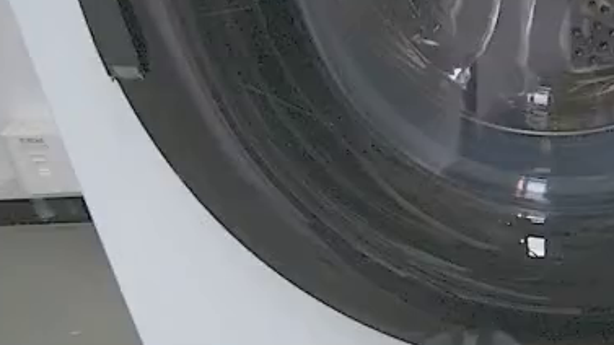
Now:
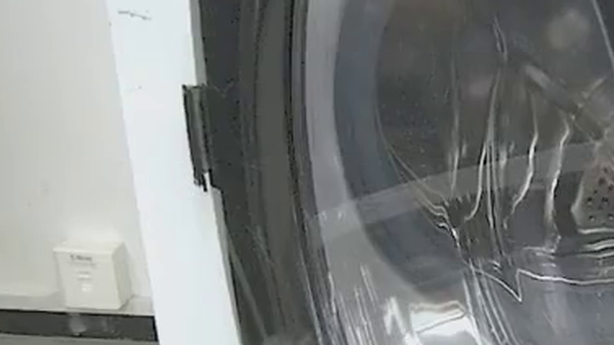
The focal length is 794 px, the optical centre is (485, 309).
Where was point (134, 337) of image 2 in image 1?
hidden
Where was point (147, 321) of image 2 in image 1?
hidden
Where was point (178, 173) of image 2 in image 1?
[84, 58]
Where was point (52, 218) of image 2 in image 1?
out of view
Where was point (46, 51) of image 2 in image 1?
out of view
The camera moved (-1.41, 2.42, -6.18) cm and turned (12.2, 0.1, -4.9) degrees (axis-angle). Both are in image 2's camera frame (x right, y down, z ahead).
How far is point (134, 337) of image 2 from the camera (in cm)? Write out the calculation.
Match in image 1: hidden, so can't triangulate
Depth by eye ~ 123.2 cm
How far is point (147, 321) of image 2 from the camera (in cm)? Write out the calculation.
Match in image 1: hidden, so can't triangulate
Depth by eye ~ 120.7 cm
